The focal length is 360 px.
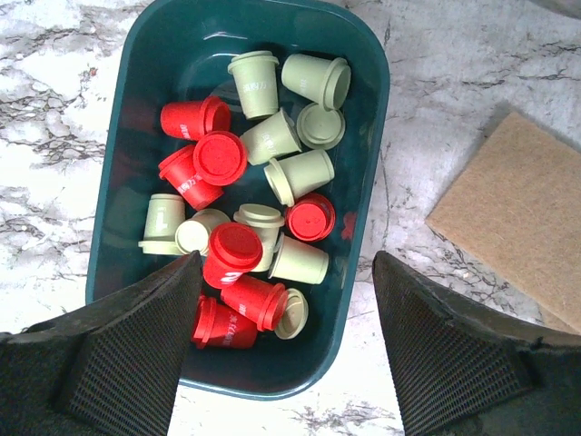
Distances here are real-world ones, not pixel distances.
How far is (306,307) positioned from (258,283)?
3.9 centimetres

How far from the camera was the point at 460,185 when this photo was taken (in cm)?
25.9

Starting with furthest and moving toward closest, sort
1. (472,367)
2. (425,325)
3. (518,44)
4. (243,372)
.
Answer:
(518,44) > (243,372) > (425,325) > (472,367)

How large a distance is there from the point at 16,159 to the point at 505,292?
16.03 inches

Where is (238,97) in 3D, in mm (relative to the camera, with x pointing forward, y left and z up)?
(275, 42, 94)

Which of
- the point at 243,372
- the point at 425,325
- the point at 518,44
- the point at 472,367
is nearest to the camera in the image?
the point at 472,367

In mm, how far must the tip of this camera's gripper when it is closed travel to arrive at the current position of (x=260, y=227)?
99

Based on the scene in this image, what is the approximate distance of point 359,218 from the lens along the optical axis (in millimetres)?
210

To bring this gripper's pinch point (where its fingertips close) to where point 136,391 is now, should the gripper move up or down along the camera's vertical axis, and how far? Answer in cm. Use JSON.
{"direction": "down", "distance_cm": 2.4}

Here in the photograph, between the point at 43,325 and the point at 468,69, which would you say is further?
the point at 468,69

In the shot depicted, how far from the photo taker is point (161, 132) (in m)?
0.266

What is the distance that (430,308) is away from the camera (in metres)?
0.088

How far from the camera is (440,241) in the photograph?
273 millimetres

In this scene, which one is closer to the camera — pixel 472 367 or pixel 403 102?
pixel 472 367

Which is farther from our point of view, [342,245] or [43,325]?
[342,245]

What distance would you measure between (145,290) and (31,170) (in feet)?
0.877

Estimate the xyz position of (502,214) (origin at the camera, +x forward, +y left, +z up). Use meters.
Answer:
(0.254, -0.151, 0.004)

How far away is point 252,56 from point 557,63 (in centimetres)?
22.5

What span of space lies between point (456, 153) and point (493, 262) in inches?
3.35

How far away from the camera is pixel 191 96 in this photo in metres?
0.275

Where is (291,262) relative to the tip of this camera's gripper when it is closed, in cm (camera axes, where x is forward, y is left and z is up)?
(10.0, -0.5, -1.1)

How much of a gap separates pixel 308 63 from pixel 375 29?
69 mm

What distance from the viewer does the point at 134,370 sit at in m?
0.085

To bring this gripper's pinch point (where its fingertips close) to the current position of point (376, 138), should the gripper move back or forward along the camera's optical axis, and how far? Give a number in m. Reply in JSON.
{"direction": "forward", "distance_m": 0.059}

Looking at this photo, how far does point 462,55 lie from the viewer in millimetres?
266

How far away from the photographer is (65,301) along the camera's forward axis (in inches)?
11.62

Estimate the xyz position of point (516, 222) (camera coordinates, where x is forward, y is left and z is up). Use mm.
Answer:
(253, -160, -2)
